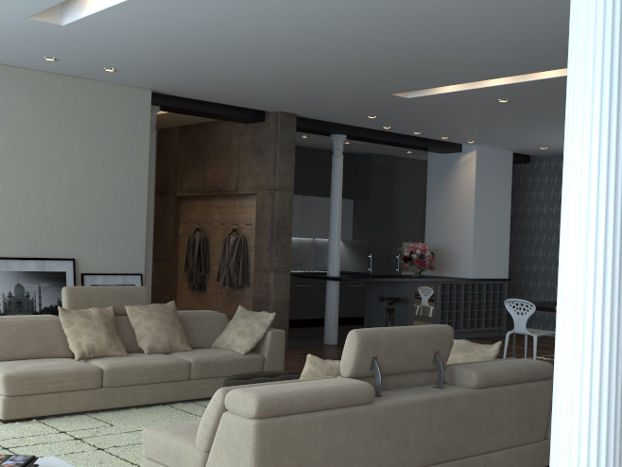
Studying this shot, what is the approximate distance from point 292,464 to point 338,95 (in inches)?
229

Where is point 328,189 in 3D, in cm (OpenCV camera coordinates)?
(30, -76, 1448)

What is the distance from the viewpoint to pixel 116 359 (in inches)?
267

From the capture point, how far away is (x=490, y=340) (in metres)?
12.7

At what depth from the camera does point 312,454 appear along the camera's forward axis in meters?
3.94

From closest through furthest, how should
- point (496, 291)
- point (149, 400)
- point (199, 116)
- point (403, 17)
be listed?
point (403, 17), point (149, 400), point (199, 116), point (496, 291)

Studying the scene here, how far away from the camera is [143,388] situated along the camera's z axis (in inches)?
263

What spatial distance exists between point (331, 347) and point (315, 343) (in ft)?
1.39

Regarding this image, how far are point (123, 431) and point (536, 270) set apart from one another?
31.8 ft

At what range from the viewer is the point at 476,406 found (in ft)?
15.5

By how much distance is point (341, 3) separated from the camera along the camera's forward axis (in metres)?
5.61

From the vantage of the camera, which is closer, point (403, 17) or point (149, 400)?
point (403, 17)

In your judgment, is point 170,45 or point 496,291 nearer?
point 170,45

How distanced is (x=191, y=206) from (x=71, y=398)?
5911 mm

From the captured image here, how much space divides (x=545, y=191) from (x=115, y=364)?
938 cm

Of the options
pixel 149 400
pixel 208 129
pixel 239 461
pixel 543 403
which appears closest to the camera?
pixel 239 461

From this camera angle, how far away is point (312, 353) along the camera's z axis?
10573mm

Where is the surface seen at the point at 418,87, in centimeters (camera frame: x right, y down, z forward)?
(108, -147, 845)

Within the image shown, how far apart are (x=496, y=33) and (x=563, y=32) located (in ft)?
1.58

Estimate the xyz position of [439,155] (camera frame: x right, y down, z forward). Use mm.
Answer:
(2057, -1251, 13434)

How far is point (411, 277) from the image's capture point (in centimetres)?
1236

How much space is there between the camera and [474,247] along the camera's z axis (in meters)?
12.9

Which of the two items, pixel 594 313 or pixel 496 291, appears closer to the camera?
pixel 594 313
